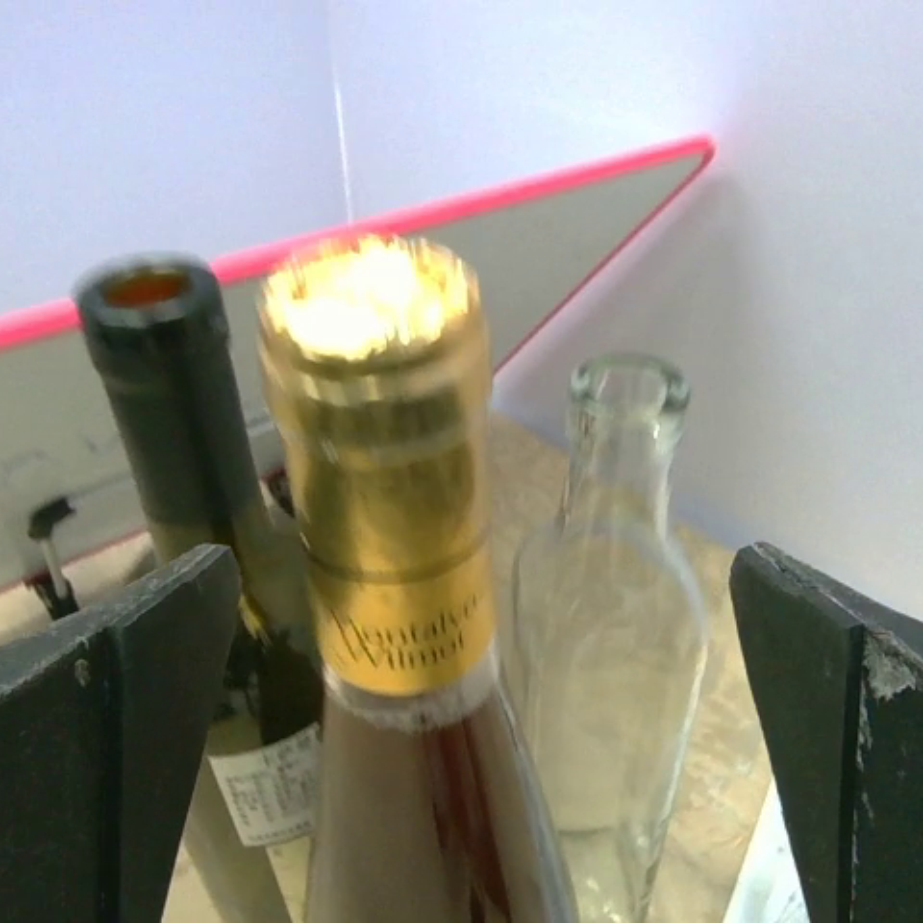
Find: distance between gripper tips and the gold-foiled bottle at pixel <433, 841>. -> The gap is 5.0cm.
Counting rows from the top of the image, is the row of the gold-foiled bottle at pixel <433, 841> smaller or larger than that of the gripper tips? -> The row number is larger for the gold-foiled bottle at pixel <433, 841>.
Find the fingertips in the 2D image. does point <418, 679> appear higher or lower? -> Point <418, 679> is lower in the 2D image.
